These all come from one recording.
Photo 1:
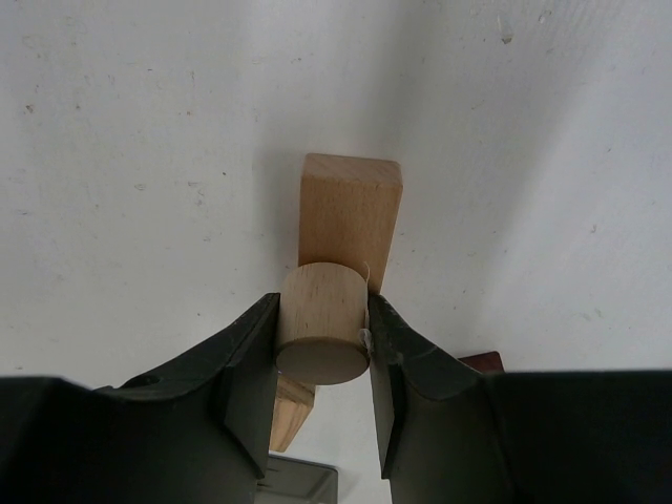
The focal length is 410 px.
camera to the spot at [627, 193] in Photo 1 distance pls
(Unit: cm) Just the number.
12.9
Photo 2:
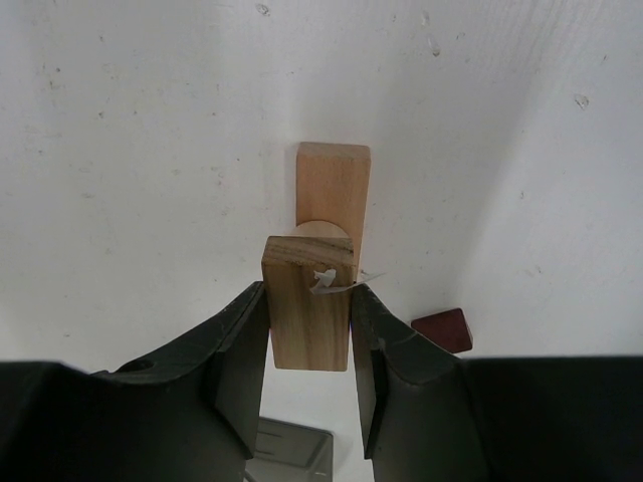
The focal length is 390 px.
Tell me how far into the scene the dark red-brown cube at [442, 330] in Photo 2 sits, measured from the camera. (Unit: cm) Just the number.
21.3
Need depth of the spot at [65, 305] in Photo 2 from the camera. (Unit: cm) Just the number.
23.7
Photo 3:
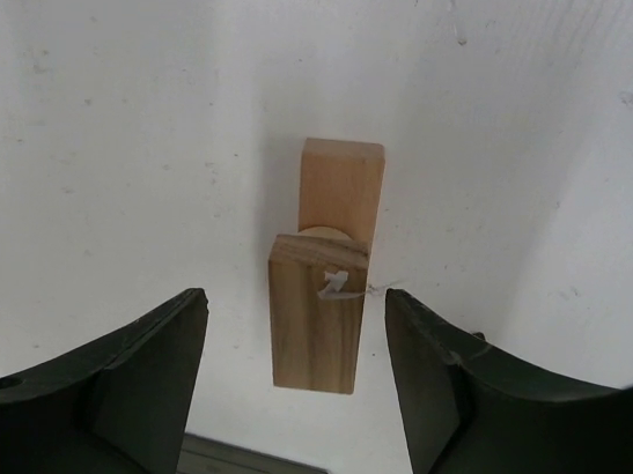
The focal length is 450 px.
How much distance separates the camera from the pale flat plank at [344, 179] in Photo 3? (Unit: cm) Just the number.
16.5
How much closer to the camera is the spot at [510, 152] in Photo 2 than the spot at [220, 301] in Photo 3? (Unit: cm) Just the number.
6.1
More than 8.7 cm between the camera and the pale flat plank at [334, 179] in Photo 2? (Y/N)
Y
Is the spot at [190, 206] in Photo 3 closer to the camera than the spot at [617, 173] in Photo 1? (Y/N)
N
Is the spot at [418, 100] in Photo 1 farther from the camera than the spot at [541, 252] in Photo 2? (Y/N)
N
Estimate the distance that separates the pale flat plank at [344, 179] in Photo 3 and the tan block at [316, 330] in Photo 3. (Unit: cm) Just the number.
5.6
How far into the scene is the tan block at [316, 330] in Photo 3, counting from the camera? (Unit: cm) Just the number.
14.3
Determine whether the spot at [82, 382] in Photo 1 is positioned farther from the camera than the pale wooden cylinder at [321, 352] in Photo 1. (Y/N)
Y
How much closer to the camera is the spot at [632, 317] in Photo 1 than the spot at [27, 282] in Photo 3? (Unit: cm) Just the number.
6.2
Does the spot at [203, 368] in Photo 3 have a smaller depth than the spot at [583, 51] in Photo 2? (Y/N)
N
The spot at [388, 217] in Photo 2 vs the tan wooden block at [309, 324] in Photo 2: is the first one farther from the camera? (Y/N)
Y
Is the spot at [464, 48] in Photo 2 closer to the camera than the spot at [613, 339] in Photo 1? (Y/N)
Y
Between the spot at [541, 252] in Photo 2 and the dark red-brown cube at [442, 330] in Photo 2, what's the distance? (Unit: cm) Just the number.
6.4
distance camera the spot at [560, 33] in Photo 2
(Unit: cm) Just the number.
13.5
